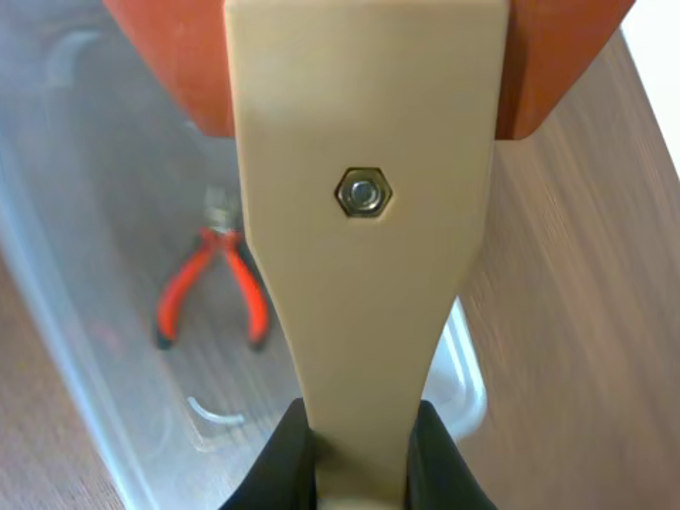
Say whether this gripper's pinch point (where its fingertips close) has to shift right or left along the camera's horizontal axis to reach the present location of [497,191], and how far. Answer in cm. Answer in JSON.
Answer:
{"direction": "right", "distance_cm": 12.1}

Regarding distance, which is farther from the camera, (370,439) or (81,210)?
(81,210)

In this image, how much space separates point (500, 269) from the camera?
1.170 feet

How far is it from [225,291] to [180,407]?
0.084 meters

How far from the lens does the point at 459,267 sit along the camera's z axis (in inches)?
2.67

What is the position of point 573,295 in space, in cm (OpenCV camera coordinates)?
(19.1, 3.3, 36.8)

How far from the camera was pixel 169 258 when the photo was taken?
312 mm

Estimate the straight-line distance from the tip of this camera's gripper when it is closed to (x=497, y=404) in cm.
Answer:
30.2

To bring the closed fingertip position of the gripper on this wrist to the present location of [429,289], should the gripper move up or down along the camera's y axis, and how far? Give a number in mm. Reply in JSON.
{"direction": "up", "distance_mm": 29}

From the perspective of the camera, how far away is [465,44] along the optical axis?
56mm

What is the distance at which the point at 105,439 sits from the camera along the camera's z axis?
307 millimetres

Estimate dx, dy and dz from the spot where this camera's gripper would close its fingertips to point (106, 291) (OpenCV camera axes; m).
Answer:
(-0.156, -0.011, 0.211)

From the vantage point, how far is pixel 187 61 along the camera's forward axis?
6.3 cm

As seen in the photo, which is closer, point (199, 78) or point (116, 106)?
point (199, 78)

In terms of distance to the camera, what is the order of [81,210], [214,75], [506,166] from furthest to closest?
[506,166]
[81,210]
[214,75]

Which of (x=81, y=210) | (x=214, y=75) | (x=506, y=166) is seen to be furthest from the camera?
(x=506, y=166)

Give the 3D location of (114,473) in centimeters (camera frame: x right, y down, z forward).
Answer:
(-14.9, 14.5, 30.9)

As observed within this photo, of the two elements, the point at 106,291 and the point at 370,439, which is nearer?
the point at 370,439

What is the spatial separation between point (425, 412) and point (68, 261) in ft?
0.957

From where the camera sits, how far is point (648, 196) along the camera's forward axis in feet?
1.248

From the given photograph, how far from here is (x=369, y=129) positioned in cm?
6.0

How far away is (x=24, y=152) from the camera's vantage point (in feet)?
0.970

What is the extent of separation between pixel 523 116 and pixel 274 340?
282 mm

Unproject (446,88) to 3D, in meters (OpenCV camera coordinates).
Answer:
(0.014, -0.021, 0.058)

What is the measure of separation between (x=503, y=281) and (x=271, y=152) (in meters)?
0.328

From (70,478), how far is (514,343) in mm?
329

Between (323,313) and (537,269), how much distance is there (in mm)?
333
